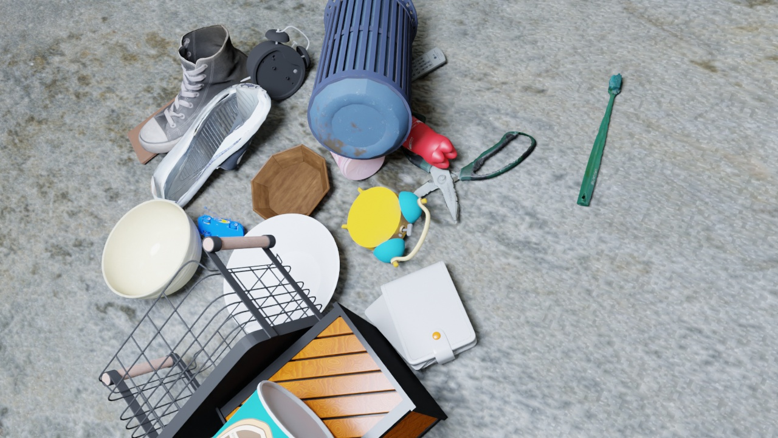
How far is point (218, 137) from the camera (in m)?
0.858
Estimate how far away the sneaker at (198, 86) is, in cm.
90.7
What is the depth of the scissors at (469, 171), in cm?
77.0
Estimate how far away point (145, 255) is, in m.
0.792
